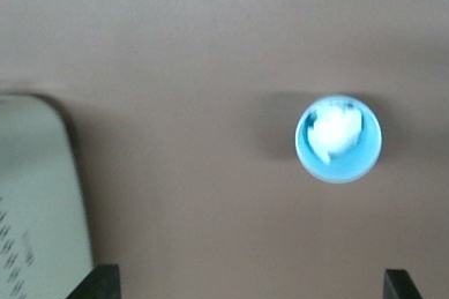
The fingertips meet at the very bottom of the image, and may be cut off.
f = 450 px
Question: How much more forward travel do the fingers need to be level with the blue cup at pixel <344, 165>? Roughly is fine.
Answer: 27 centimetres

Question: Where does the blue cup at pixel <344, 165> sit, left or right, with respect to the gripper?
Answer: right

